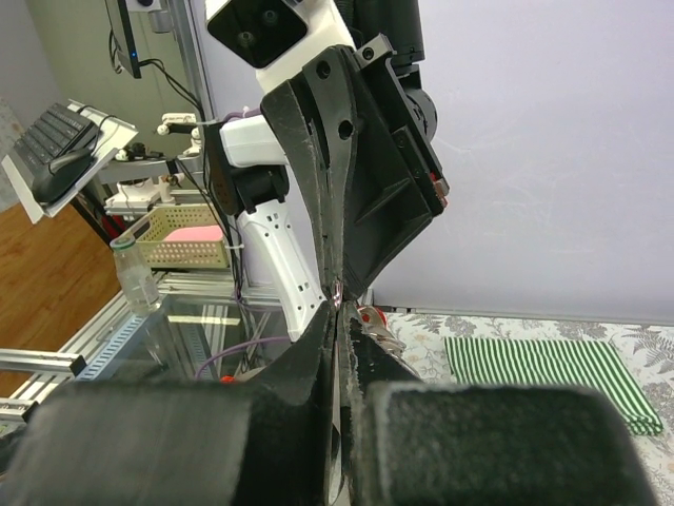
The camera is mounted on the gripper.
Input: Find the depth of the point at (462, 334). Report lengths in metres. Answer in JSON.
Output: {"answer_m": 0.77}
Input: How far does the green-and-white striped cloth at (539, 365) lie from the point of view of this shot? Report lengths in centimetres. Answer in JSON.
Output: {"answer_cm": 68}
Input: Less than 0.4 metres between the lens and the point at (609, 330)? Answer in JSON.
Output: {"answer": false}
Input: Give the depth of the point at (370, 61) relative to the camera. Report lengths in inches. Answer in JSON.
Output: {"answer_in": 8}
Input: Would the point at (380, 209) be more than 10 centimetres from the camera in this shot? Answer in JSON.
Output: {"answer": true}
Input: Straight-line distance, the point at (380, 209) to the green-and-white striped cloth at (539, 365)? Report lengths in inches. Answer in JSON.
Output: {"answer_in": 24}
